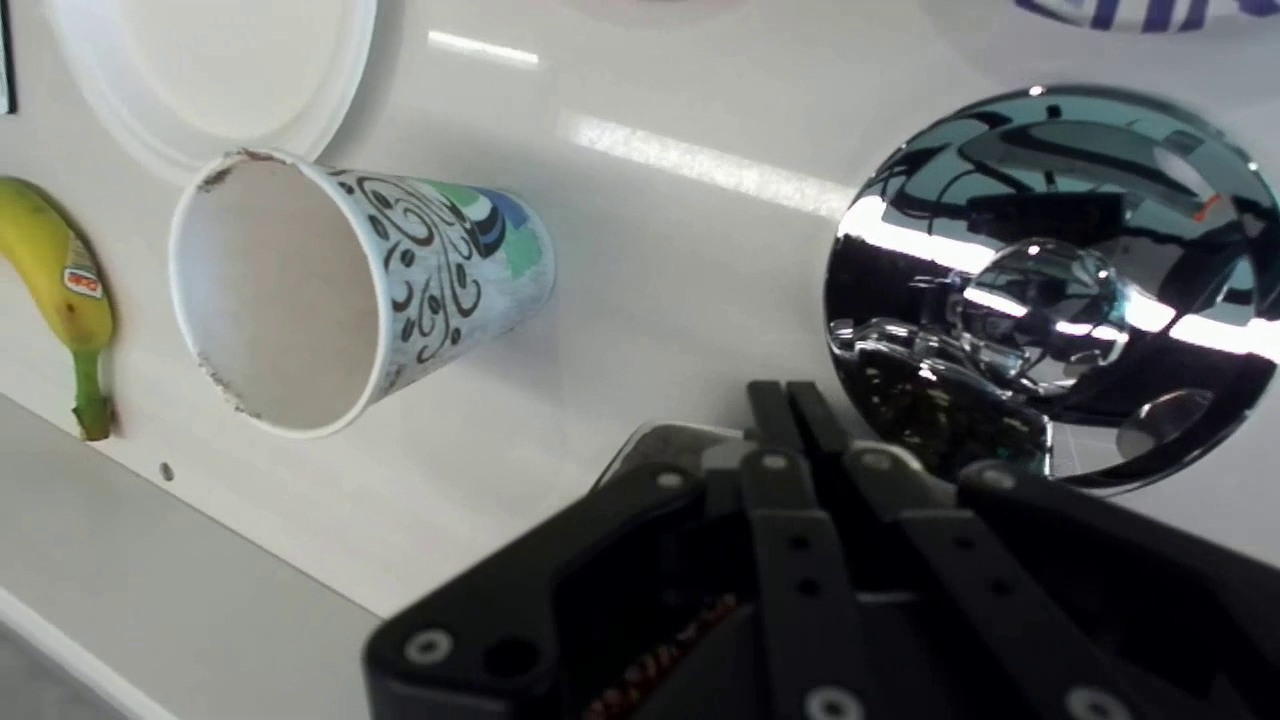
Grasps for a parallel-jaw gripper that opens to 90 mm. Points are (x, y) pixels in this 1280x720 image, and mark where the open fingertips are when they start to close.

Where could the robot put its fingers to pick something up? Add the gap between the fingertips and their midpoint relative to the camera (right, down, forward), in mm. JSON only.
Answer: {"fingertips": [[406, 146], [423, 429]], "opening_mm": 89, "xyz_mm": [-72, -21, 230]}

